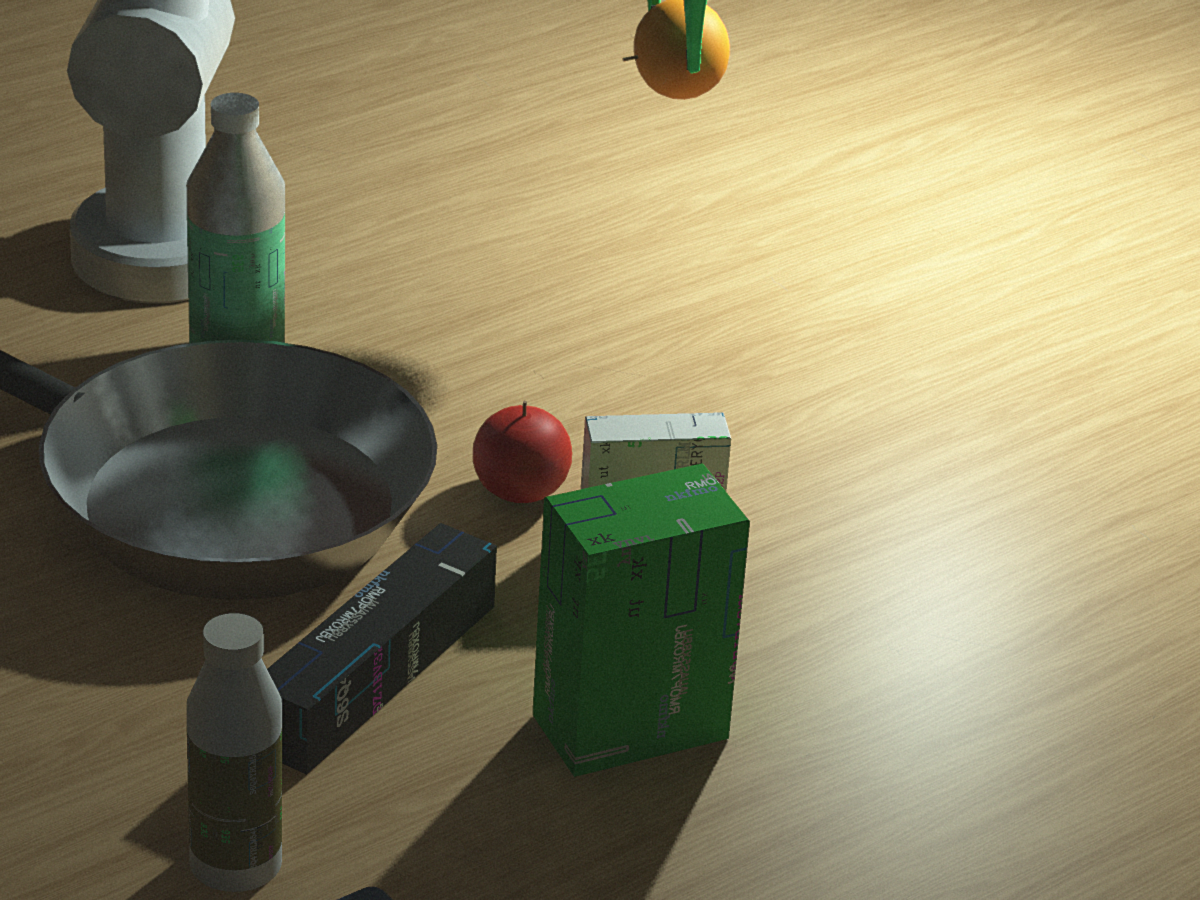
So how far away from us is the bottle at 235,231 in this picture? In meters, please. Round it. ~2.0m
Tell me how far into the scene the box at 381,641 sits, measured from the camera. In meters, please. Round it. ~1.8m
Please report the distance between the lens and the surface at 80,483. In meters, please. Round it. ~2.0m
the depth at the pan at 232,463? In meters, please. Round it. ~2.0m
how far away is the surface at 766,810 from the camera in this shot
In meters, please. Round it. ~1.8m
